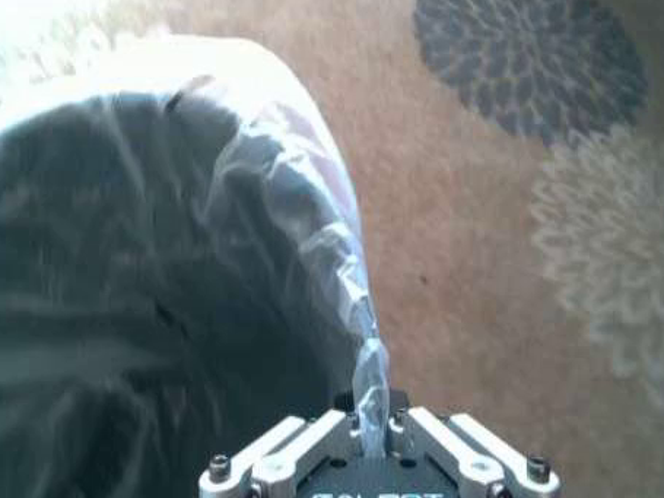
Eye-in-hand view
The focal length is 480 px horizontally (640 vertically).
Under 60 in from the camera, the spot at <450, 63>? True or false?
True
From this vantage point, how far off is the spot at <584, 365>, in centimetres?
It's roughly 47.2 cm from the lens.
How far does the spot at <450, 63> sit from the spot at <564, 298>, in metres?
0.311 m or so.
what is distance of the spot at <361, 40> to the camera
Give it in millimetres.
Approximately 701 mm.
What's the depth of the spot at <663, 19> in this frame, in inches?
Roughly 29.9 in from the viewpoint.
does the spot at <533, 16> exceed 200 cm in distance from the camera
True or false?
False
